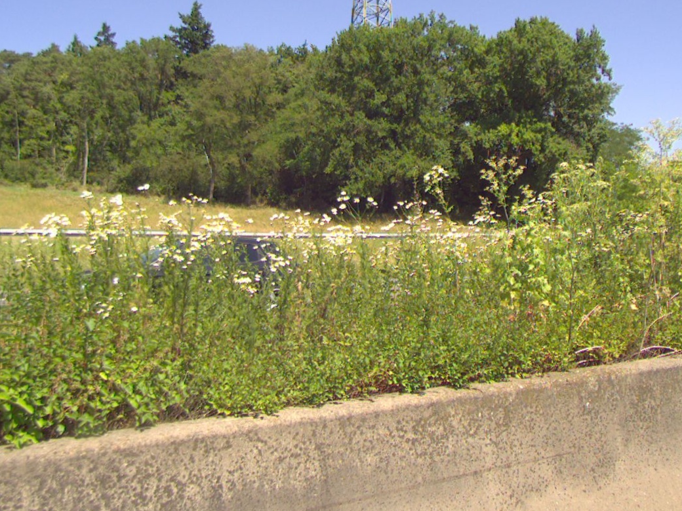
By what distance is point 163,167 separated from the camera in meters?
74.4

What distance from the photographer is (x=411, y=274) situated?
3.71 meters

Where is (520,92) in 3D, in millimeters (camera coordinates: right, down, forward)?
(15903, -13919, 57450)

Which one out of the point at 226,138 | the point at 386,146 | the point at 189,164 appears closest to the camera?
the point at 386,146

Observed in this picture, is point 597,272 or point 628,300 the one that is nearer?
point 597,272

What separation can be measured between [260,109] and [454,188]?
21.7 m

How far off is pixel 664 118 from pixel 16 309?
14.0 feet

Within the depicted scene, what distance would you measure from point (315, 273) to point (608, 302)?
2037 mm

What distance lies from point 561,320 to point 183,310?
210cm

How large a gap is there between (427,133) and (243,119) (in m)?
21.1

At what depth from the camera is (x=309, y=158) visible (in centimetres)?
6575

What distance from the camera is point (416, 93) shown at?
2155 inches

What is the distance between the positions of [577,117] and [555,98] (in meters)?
2.95

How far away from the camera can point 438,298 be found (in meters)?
3.85

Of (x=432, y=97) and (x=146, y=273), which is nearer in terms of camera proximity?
(x=146, y=273)

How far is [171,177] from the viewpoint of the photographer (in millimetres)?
74739

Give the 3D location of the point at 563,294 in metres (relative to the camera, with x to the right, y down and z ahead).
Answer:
(1.38, 0.23, 4.08)

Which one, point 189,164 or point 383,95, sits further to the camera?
point 189,164

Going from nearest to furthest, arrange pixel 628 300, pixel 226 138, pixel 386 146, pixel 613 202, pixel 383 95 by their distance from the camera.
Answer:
pixel 628 300, pixel 613 202, pixel 386 146, pixel 383 95, pixel 226 138

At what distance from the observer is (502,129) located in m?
54.7

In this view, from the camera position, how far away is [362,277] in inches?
156

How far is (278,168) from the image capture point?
232 ft

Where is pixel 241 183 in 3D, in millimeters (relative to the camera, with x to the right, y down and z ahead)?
(-10905, -7588, 69883)
